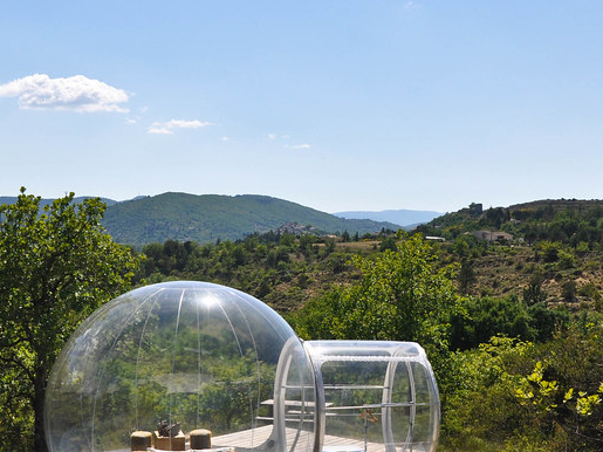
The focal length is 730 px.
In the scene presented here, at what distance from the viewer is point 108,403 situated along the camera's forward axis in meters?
10.8

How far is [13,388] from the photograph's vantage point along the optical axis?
597 inches

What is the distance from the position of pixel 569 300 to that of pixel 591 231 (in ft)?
65.6

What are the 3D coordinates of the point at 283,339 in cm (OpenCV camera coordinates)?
(-29, 186, 1191)

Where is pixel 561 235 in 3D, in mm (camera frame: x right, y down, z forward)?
(23601, 923, 66686)

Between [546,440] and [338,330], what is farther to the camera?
[338,330]

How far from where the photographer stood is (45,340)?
1408 centimetres

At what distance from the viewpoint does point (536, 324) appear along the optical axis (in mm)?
33320

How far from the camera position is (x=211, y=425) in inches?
419

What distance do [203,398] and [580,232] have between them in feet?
193

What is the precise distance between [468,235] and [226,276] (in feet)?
88.8

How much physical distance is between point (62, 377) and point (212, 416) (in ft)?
8.65

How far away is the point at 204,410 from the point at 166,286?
229 centimetres

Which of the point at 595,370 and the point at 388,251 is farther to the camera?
the point at 388,251

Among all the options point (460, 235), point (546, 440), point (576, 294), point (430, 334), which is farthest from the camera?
point (460, 235)

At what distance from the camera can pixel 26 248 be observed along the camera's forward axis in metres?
14.7

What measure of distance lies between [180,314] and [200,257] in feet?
191

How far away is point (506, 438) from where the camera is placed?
50.4 ft

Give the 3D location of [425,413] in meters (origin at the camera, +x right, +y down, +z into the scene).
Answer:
(2.19, 3.33, 12.94)

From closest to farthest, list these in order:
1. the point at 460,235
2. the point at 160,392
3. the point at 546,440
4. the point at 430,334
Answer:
the point at 160,392 → the point at 546,440 → the point at 430,334 → the point at 460,235

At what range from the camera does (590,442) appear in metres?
9.75

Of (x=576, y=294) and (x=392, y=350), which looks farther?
(x=576, y=294)

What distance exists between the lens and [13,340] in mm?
15042
